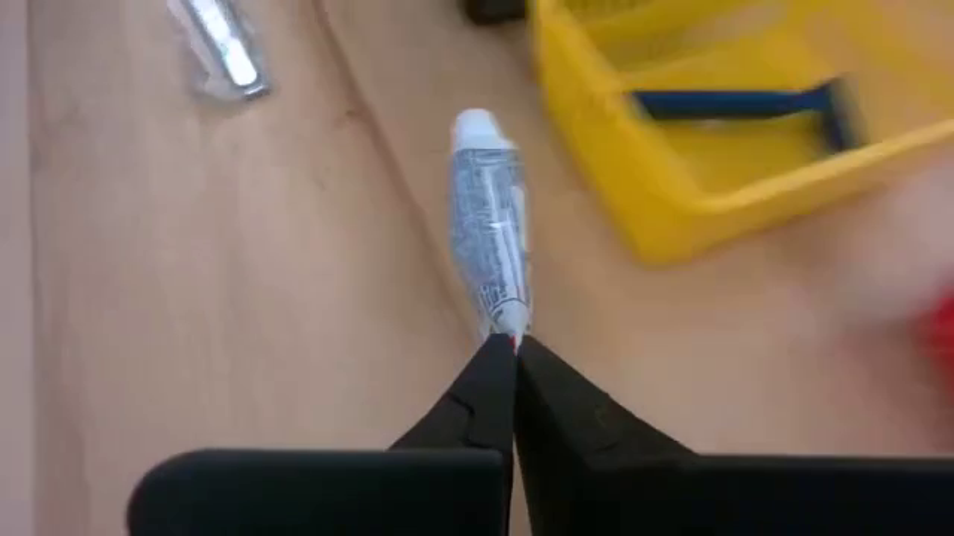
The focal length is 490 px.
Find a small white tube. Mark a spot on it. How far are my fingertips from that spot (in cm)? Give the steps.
Where the fingertips would meet: at (521, 355), depth ≈ 10.9 cm
Small white tube: at (488, 224), depth ≈ 12.5 cm
Ahead = object depth - fingertip depth = 12.5 - 10.9 = 1.6 cm
Right of the fingertips ≈ -0.7 cm
Down from the fingertips ≈ -3.1 cm
Distance = √(ahead² + right² + down²) = √(1.6² + (-0.7)² + (-3.1)²) = 3.6 cm
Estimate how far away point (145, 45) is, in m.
0.231
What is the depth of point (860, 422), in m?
0.155
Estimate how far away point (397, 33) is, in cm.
23.7
